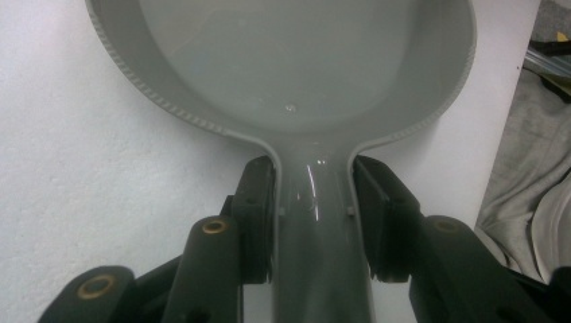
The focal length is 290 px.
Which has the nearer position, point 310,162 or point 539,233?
point 310,162

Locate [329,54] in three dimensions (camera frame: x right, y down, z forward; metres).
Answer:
(0.024, -0.056, 0.154)

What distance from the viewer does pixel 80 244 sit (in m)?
0.11

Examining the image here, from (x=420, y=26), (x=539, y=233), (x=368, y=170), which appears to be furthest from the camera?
(x=539, y=233)

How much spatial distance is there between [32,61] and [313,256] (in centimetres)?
14.8

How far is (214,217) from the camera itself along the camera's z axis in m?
0.07

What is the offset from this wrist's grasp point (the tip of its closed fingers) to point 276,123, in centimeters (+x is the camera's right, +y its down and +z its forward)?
(-1.4, -2.3, 1.4)

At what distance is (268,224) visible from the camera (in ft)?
0.26

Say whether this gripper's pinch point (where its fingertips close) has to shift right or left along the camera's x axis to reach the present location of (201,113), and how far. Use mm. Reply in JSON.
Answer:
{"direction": "left", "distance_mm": 39}

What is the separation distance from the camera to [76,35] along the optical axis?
0.450ft

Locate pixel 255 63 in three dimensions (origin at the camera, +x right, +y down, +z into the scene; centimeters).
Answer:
(-1.4, -4.7, 14.1)

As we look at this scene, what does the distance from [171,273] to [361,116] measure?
0.348ft

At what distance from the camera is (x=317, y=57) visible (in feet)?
0.50

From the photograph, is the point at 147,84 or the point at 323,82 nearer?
the point at 147,84

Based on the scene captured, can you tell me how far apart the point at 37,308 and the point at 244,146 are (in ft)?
0.31

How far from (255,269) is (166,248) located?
0.185 feet

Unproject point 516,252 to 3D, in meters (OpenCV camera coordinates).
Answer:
(0.241, 0.095, 0.300)

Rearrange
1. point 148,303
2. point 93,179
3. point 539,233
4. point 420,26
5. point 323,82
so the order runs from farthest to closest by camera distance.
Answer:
point 539,233 → point 420,26 → point 323,82 → point 93,179 → point 148,303

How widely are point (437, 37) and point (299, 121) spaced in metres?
0.10

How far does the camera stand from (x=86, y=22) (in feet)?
0.46

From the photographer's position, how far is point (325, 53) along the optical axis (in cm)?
15.4

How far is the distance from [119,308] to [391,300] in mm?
103

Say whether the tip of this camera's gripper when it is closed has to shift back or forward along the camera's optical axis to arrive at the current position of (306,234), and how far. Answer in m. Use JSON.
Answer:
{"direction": "back", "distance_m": 0.027}

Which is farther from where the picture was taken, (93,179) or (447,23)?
(447,23)

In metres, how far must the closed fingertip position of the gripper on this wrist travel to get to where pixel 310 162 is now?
0.02

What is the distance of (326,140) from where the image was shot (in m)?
0.11

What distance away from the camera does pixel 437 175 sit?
5.88 inches
